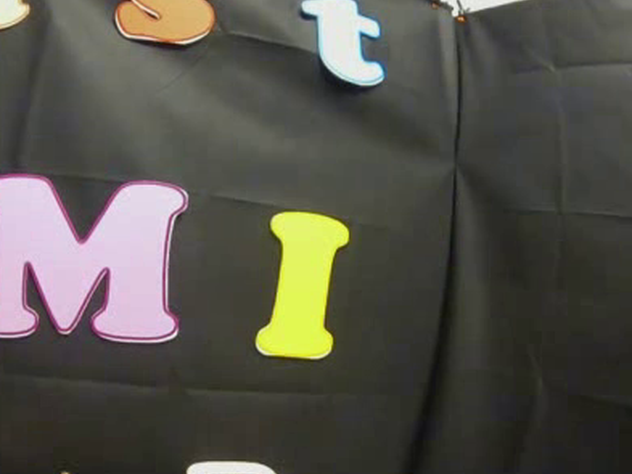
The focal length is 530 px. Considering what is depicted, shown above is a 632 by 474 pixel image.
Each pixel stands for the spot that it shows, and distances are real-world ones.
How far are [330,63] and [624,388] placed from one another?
3.286ft

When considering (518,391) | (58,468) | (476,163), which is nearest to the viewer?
(58,468)

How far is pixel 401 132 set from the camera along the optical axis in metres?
1.25

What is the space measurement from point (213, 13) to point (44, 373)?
0.94m

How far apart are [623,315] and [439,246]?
1.609 feet

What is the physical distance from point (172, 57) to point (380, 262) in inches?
26.20

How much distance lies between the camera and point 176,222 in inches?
37.07

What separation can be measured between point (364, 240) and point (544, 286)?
1.361 ft

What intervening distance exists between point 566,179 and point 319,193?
0.57 meters

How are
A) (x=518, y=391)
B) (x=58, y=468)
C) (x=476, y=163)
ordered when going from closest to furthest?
(x=58, y=468), (x=518, y=391), (x=476, y=163)

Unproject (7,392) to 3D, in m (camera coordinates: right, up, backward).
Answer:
(-0.538, -0.299, -0.748)

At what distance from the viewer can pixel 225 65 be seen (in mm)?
1057

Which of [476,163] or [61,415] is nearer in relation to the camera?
[61,415]

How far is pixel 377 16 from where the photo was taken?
4.299 ft

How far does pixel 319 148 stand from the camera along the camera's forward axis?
112.1cm

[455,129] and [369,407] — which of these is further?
[455,129]

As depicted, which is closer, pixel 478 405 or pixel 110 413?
pixel 110 413

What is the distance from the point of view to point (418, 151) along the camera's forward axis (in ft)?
4.16

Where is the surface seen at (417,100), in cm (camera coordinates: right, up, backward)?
(27.9, 41.1, -130.6)

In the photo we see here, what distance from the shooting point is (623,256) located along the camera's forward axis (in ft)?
3.04

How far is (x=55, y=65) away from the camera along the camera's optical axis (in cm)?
87.3

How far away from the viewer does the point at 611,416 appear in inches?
32.59

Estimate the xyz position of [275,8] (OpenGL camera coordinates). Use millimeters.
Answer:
(-57, 637, -1151)
